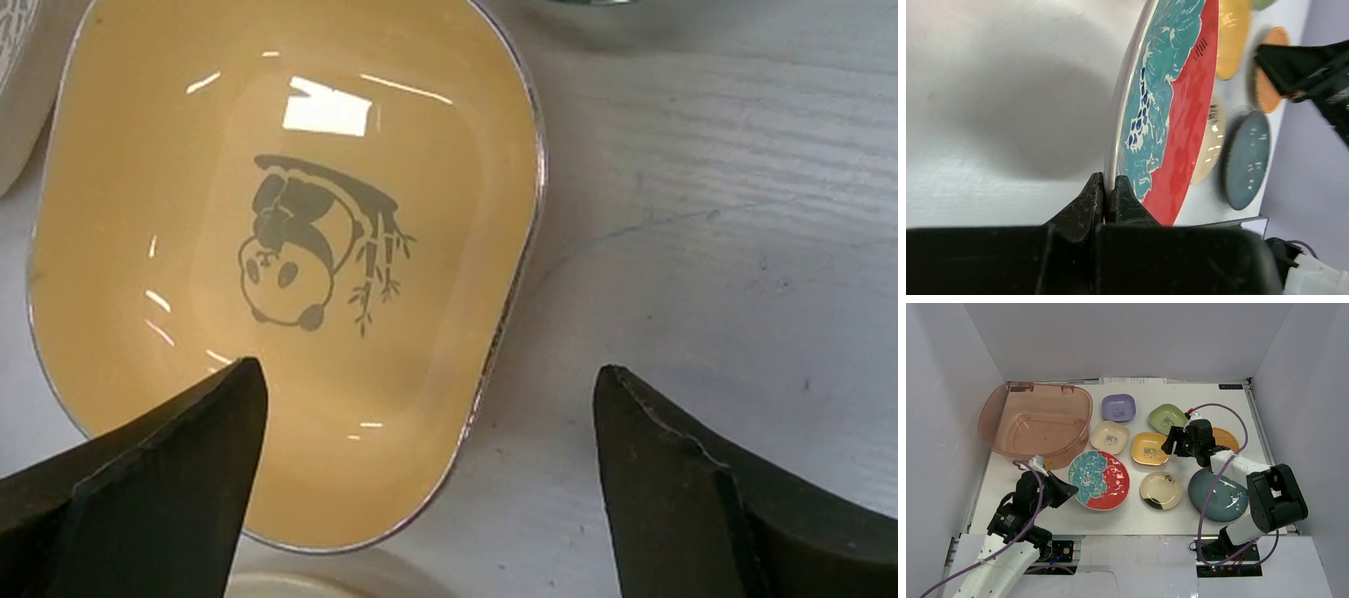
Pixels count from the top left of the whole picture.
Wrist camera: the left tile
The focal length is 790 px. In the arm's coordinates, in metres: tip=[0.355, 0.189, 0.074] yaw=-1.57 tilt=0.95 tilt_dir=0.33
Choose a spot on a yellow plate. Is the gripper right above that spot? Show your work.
Yellow plate: pixel (281, 247)
Going straight down, the gripper lands at: (480, 372)
Gap right in the image ≈ -0.076 m
Gap up in the image ≈ 0.030 m
Image right, in the arm's axes = (cos(yaw), sin(yaw)) = (cos(-1.57), sin(-1.57)) = (0.001, -1.000)
Image up, in the arm's axes = (-sin(yaw), cos(yaw)) = (1.000, 0.001)
Move = gap right × image right + gap up × image up = -0.076 × (0.001, -1.000) + 0.030 × (1.000, 0.001) = (0.030, 0.076) m
Target = tip + move = (0.355, 0.189) + (0.030, 0.076) = (0.385, 0.265) m
Distance to move = √(0.030² + 0.076²) = 0.082 m
Lined up (within 0.02 m)? 0.082 ≥ 0.02, so no
